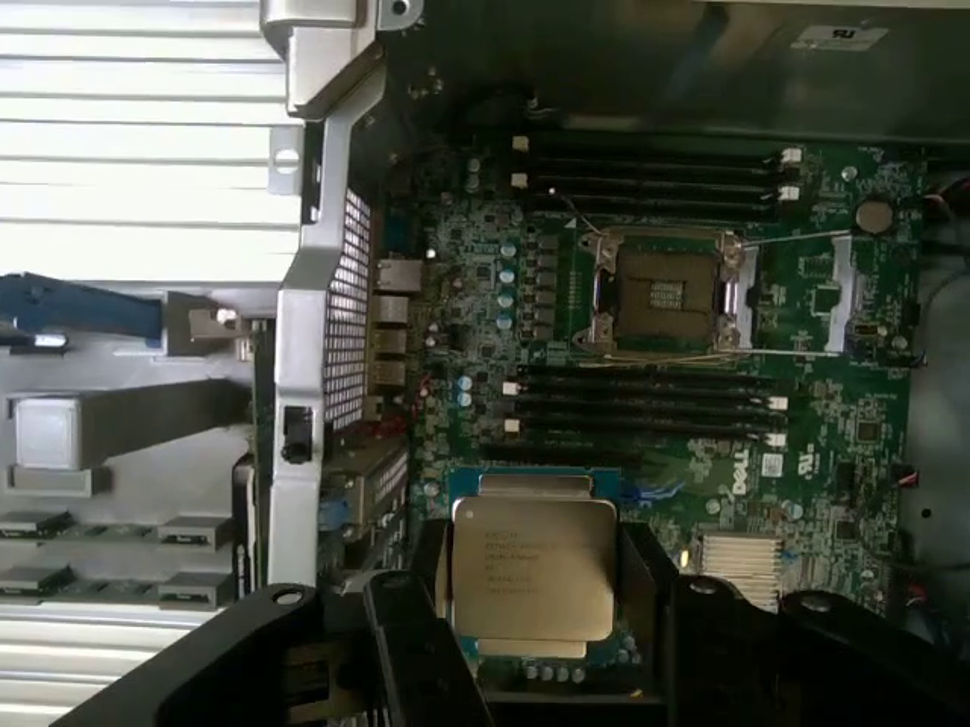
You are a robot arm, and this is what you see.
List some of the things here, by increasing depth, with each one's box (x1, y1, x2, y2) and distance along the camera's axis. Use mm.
blue plastic lever: [0, 273, 164, 342]; 246 mm
green computer motherboard: [383, 136, 923, 612]; 345 mm
silver metal heatsink: [700, 533, 782, 612]; 346 mm

